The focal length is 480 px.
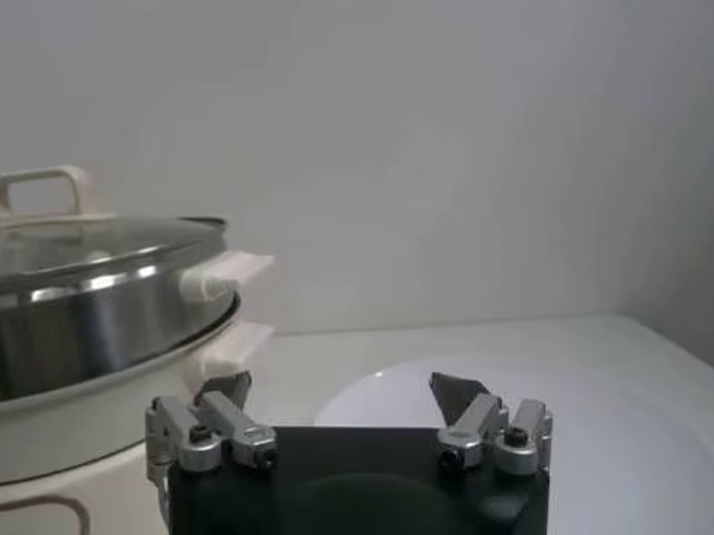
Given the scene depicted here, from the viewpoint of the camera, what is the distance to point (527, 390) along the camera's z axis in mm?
523

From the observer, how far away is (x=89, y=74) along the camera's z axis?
661mm

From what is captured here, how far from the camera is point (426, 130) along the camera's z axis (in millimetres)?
672

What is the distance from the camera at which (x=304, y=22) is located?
646 mm

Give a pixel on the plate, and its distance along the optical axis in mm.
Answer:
(634,436), 433 mm

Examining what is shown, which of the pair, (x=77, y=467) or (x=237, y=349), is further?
(x=237, y=349)

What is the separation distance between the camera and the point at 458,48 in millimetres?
648

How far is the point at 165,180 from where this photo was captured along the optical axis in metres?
0.700

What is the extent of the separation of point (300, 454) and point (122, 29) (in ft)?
2.344

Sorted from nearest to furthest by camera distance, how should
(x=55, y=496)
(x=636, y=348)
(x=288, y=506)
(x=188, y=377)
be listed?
(x=288, y=506) < (x=55, y=496) < (x=188, y=377) < (x=636, y=348)

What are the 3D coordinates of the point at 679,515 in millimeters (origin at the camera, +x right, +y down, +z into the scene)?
(223, 172, 346)

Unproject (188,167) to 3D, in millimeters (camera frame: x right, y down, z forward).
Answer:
(-254, -149, 696)

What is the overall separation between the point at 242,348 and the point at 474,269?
1.480 feet

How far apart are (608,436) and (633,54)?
50.0cm

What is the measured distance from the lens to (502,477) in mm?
143

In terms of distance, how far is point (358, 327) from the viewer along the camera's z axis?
0.738 meters

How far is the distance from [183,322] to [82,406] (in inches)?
3.17

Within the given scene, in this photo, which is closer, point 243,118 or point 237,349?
point 237,349
